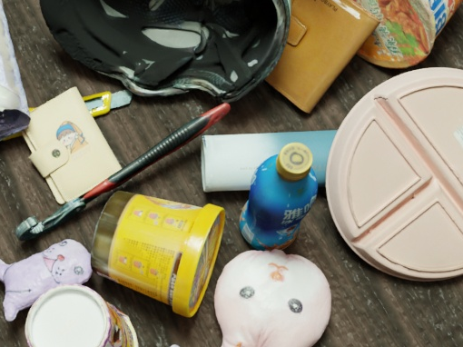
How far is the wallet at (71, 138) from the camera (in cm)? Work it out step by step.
Edges: (42, 104), (90, 189)
Physical span ≈ 11.2 cm
Span in pixels = √((90 − 42)² + (189 − 104)²) = 98 px
Focal length ≈ 830 px
Distance from the camera = focal length × physical span ÷ span in pixels = 830 × 11.2 ÷ 98 = 94.9 cm
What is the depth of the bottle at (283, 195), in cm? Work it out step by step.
Edges: (299, 142), (262, 249)
Physical span ≈ 11.3 cm
Span in pixels = √((299 − 262)² + (249 − 142)²) = 113 px
Distance from the camera = focal length × physical span ÷ span in pixels = 830 × 11.3 ÷ 113 = 83.0 cm
